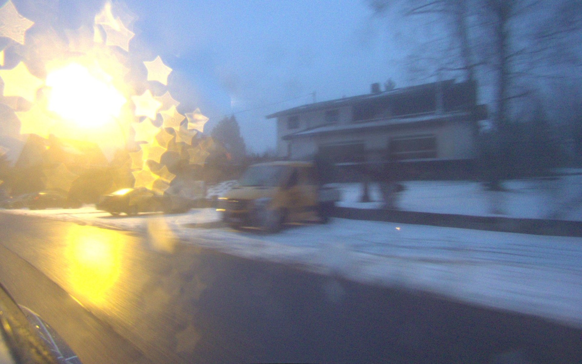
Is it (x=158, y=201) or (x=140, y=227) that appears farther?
(x=158, y=201)

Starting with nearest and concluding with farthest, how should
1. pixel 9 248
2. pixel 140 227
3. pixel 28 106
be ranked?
pixel 28 106 < pixel 9 248 < pixel 140 227

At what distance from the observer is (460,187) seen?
51.9ft

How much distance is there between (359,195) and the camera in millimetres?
16059

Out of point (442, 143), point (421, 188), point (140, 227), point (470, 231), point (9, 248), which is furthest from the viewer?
point (442, 143)

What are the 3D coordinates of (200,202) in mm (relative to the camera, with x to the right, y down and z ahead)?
(-5739, 1388, 20111)

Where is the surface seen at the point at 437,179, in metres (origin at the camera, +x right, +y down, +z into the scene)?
(10.28, -0.07, 20.53)

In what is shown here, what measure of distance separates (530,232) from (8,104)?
36.7 feet

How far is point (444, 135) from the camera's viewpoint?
20.6m

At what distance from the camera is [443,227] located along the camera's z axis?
32.7ft

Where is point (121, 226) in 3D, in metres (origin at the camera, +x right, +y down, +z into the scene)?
(-6.02, 1.62, 11.03)

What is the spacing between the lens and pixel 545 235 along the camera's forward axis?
823cm

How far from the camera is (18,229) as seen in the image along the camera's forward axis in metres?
11.4

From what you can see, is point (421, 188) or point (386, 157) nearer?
point (386, 157)

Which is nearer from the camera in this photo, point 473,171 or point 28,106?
point 28,106

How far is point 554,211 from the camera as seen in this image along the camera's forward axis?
8.39 metres

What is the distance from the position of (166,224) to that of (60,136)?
9390 mm

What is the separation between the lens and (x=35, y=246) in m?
7.77

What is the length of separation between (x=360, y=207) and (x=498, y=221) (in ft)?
16.2

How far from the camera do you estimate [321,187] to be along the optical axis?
11.3 meters

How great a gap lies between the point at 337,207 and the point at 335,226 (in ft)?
5.57

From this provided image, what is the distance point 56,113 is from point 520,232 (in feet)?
35.3

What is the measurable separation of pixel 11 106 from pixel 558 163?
10.9 meters
